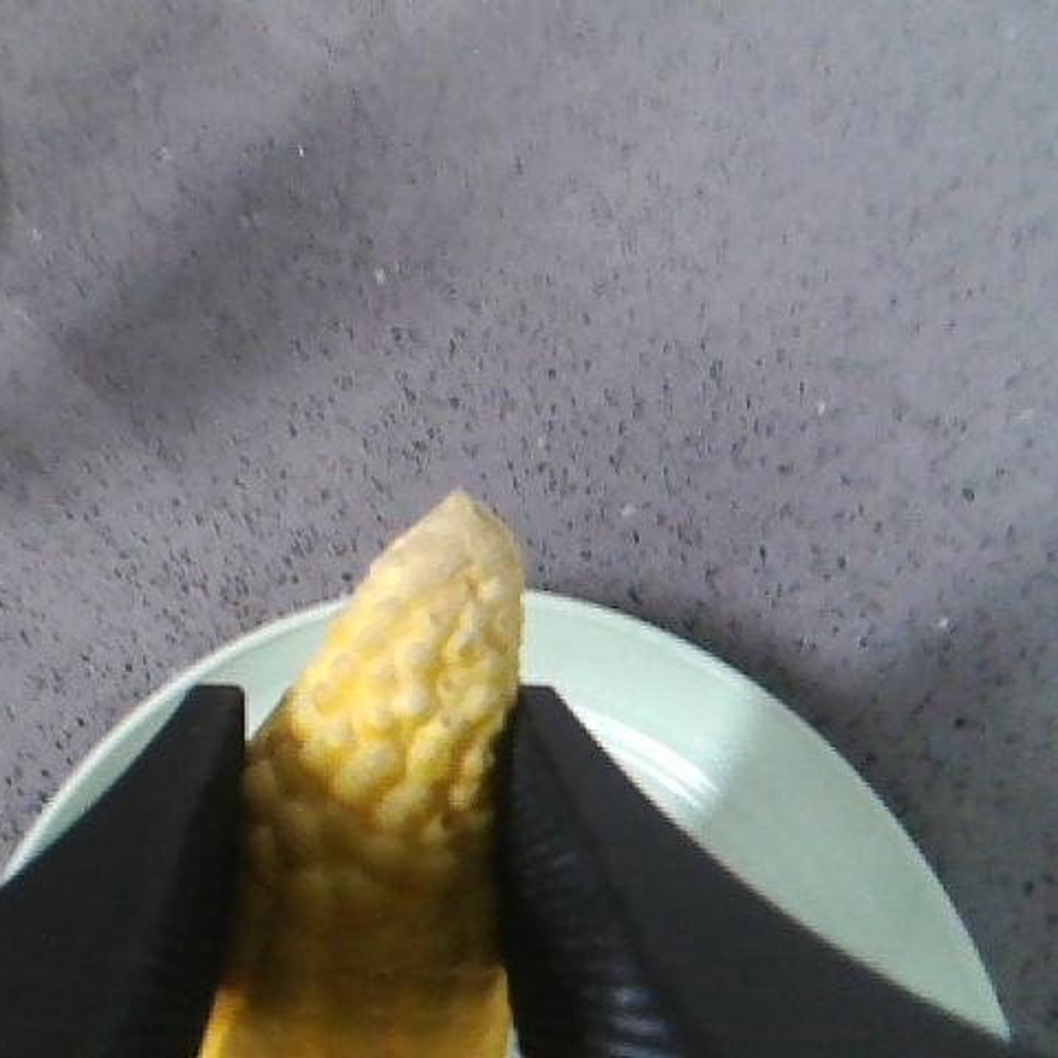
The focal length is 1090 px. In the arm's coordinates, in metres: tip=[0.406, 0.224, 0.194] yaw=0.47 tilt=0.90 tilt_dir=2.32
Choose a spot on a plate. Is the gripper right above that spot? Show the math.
Plate: at (732, 765)
Where the gripper would land: (565, 915)
Gap right in the picture ≈ 0.038 m
Gap up in the picture ≈ 0.026 m
Picture right, in the arm's axes = (cos(yaw), sin(yaw)) = (cos(0.47), sin(0.47)) = (0.892, 0.453)
Picture up, in the arm's axes = (-sin(yaw), cos(yaw)) = (-0.453, 0.892)
Move = gap right × picture right + gap up × picture up = 0.038 × (0.892, 0.453) + 0.026 × (-0.453, 0.892) = (0.022, 0.040) m
New position = tip + move = (0.406, 0.224) + (0.022, 0.040) = (0.428, 0.264) m
Distance to move = √(0.022² + 0.040²) = 0.046 m
Lined up (within 0.02 m)? 0.046 ≥ 0.02, so no
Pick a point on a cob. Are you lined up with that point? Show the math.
Cob: at (364, 942)
Where the gripper would land: (565, 915)
Gap right in the picture ≈ 0.005 m, ignoring height (the point only appears left of the landing spot because of the viewpoint)
Gap up in the picture ≈ -0.019 m
Picture right, in the arm's axes = (cos(yaw), sin(yaw)) = (cos(0.47), sin(0.47)) = (0.892, 0.453)
Picture up, in the arm's axes = (-sin(yaw), cos(yaw)) = (-0.453, 0.892)
Move = gap right × picture right + gap up × picture up = 0.005 × (0.892, 0.453) + (-0.019) × (-0.453, 0.892) = (0.013, -0.015) m
New position = tip + move = (0.406, 0.224) + (0.013, -0.015) = (0.419, 0.209) m
Distance to move = √(0.013² + (-0.015)²) = 0.01985 m
Lined up (within 0.02 m)? 0.01985 < 0.02, so yes
